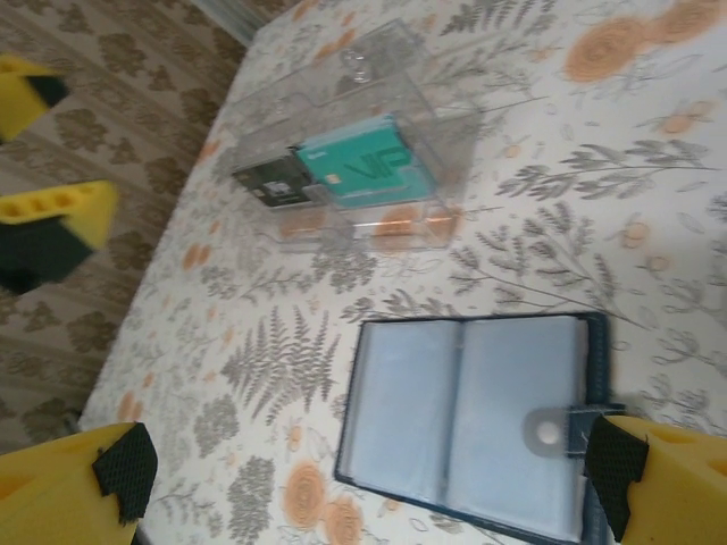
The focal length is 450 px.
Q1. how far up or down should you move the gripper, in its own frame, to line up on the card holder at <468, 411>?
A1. 89 millimeters down

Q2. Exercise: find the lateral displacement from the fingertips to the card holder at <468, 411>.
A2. 52 millimeters right

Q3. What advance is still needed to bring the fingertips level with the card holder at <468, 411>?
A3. 105 millimeters

